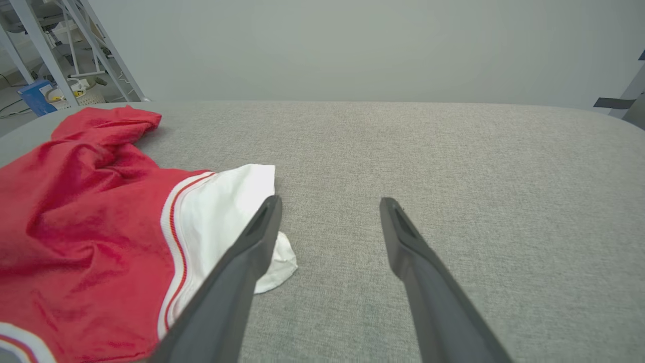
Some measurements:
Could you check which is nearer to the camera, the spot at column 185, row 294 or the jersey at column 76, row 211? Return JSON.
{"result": "spot at column 185, row 294"}
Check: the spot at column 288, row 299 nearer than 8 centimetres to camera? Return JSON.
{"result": false}
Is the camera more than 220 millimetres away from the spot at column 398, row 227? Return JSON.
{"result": false}
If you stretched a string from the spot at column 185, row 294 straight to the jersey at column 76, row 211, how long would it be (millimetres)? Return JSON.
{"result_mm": 121}
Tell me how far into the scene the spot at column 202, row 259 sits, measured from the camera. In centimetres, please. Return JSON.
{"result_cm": 16.8}
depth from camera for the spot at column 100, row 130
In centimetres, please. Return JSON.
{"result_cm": 26.8}
